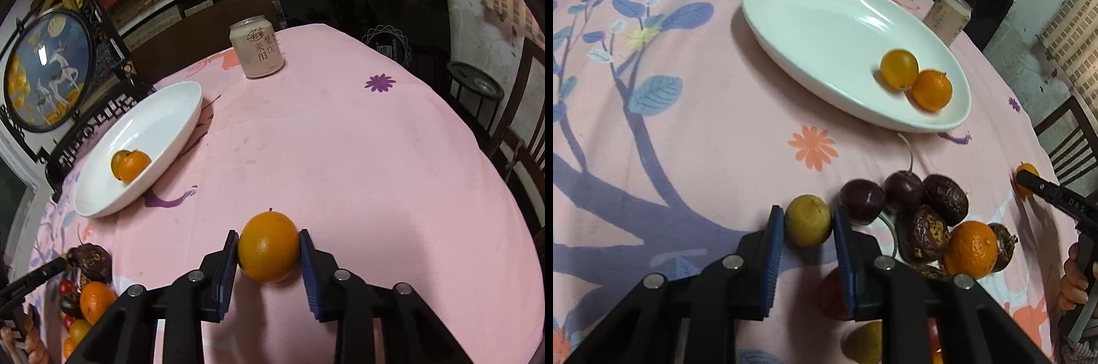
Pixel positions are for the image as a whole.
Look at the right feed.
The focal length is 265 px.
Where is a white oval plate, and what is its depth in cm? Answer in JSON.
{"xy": [816, 14], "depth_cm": 27.5}
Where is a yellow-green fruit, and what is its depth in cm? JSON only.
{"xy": [807, 219], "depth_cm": 11.8}
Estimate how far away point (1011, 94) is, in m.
0.387
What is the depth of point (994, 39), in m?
1.240
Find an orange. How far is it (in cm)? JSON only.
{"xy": [971, 249], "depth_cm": 14.0}
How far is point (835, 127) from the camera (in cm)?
19.0
